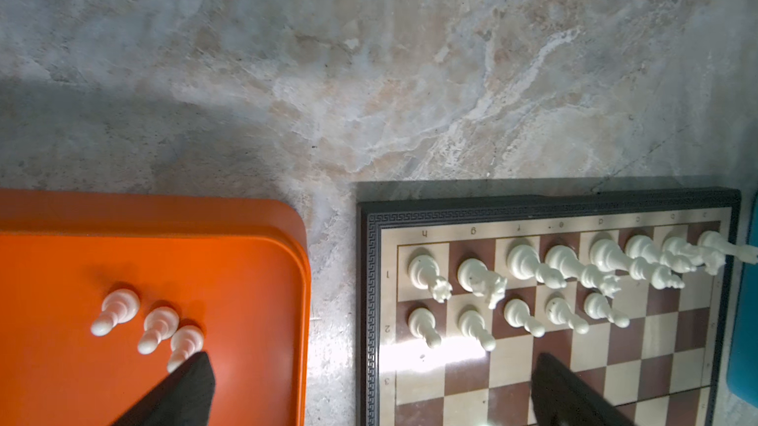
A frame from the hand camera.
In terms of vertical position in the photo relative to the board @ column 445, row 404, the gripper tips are further up.
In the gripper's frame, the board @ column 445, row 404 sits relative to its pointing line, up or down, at 125 millimeters down.
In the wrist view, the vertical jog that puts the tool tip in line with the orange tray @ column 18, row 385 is 74 millimeters down.
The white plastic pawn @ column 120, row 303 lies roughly 142 millimeters from the fingertips.
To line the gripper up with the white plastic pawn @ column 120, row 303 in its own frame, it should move 123 millimeters left and 38 millimeters down.
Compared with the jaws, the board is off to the right.
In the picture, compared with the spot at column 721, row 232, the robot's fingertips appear lower.
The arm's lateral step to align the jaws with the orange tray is 176 millimeters left.
